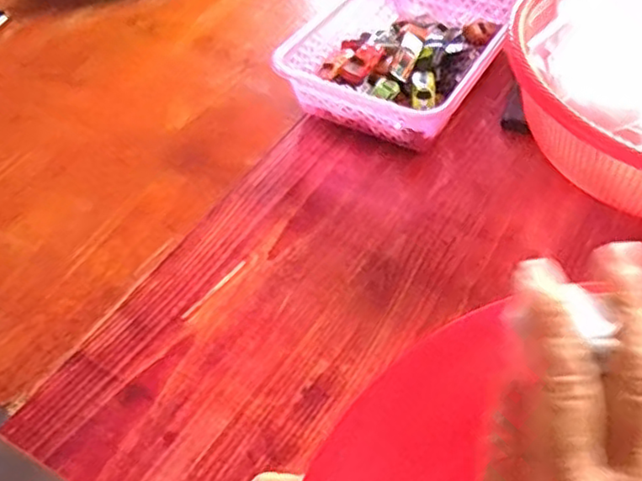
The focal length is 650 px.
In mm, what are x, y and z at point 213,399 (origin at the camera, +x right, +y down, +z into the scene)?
(-85, 129, 543)

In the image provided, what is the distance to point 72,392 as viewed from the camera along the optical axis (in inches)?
22.01

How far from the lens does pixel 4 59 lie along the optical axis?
35.44 inches

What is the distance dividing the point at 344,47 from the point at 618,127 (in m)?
0.366

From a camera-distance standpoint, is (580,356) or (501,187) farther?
(501,187)

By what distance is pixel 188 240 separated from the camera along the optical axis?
657 mm

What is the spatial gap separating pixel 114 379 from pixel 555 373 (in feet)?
1.436

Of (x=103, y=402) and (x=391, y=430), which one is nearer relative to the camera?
(x=391, y=430)

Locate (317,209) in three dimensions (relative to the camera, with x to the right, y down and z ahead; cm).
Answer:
(-0.1, -3.2, 66.5)

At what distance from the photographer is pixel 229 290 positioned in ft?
2.007

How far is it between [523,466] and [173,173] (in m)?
0.572

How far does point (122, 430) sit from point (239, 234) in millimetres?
211

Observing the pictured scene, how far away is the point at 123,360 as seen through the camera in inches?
22.66

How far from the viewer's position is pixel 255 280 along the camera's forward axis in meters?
0.615

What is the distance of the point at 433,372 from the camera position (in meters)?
0.250

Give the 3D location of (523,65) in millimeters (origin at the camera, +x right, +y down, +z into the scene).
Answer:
(187, -161, 576)

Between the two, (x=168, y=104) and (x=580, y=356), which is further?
(x=168, y=104)

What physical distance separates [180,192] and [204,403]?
0.813ft

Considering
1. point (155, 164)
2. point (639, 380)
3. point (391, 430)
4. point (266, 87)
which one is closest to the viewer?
point (639, 380)

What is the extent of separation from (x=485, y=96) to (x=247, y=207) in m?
0.312

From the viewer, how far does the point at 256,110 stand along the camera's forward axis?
778 mm

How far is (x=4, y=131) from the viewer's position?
79.7 centimetres

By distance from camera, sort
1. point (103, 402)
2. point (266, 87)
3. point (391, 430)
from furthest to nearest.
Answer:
point (266, 87) > point (103, 402) > point (391, 430)
